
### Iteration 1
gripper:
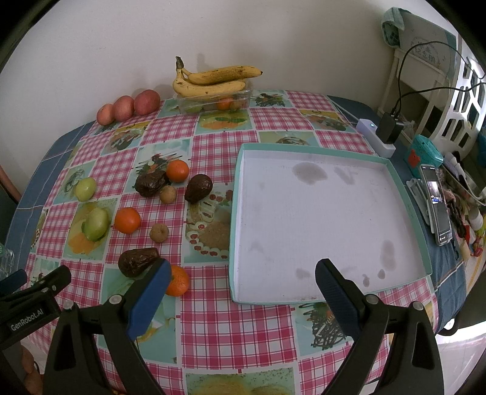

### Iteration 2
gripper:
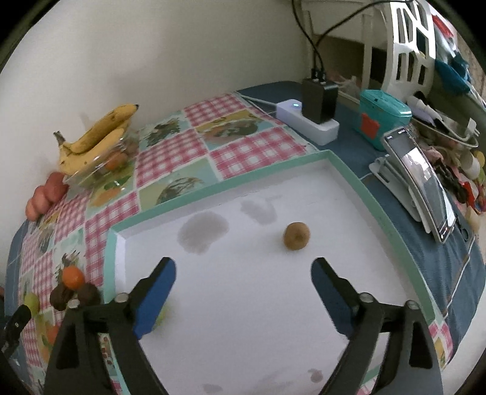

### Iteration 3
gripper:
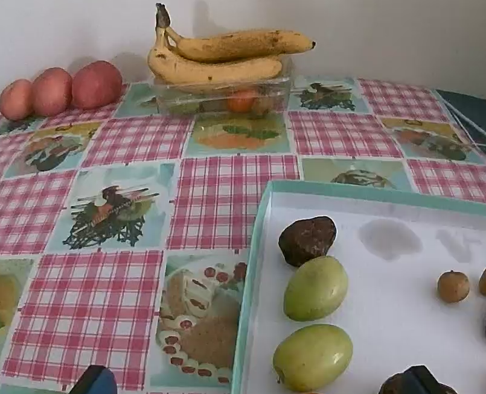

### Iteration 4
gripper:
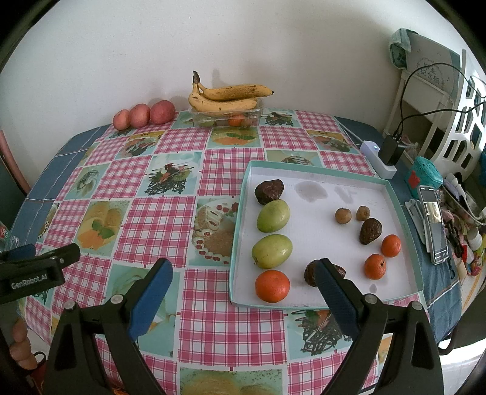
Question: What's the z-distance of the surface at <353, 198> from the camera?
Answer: 11.8 inches.

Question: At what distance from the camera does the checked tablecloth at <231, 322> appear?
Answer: 7.4 inches.

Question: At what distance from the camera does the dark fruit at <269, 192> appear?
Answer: 10.6 inches.

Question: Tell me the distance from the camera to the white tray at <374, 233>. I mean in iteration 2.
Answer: 6.4 inches.

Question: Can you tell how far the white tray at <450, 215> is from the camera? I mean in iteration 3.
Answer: 12.4 inches.

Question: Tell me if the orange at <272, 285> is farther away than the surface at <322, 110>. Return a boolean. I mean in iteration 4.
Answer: False

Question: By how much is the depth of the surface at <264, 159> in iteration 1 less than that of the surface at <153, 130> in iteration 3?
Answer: 6.0 inches.

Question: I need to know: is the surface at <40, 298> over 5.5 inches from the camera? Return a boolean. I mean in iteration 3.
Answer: True

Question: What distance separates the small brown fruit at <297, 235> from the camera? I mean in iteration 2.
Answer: 6.2 inches.

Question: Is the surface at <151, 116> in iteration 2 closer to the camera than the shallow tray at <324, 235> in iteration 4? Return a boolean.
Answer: False

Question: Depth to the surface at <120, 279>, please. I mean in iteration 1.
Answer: 7.7 inches.

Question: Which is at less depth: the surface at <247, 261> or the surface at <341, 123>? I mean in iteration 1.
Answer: The surface at <247, 261>.

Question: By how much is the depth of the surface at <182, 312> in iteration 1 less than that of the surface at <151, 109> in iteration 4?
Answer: 10.5 inches.

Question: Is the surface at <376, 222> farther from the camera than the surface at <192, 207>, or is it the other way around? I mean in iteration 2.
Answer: The surface at <192, 207>.

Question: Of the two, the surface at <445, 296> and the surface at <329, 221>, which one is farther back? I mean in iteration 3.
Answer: The surface at <329, 221>.

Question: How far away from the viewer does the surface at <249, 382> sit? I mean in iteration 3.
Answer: 8.5 inches.

